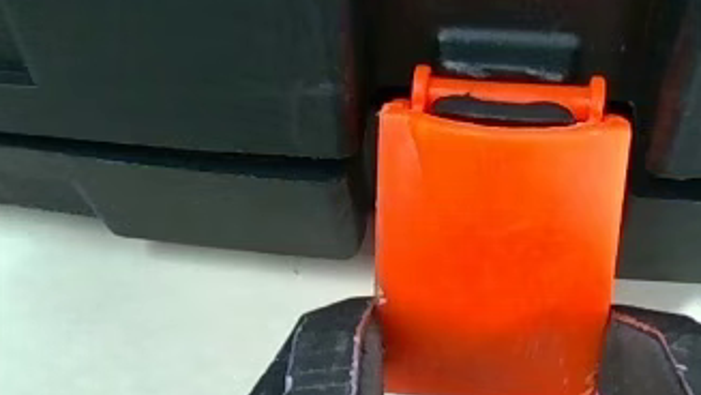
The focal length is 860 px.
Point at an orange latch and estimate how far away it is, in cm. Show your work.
Pixel: (491, 250)
Edge pixels: (374, 224), (617, 248)
Size in the image = √((617 - 374)² + (248 - 224)²) = 244 px
Physical size ≈ 2.6 cm
Depth = focal length × physical size / size in the image = 860 × 2.6 / 244 = 9.2 cm
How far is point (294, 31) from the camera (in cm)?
9.0
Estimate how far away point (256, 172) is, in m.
0.109
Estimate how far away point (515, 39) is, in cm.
9.8
